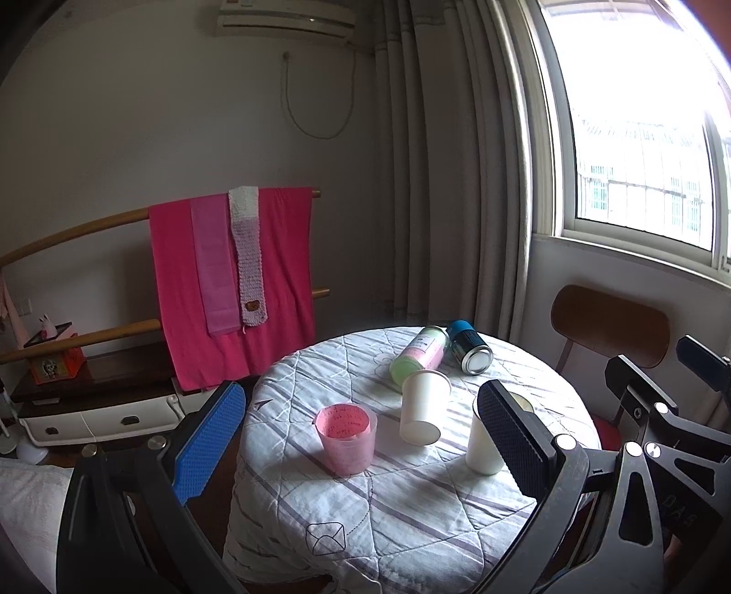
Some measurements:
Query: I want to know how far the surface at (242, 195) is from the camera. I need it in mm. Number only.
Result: 1028
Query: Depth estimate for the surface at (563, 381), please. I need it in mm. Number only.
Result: 415
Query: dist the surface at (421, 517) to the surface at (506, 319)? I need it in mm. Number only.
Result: 898
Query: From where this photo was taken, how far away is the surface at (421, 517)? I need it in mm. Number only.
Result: 222
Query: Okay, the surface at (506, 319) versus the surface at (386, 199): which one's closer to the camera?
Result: surface at (506, 319)
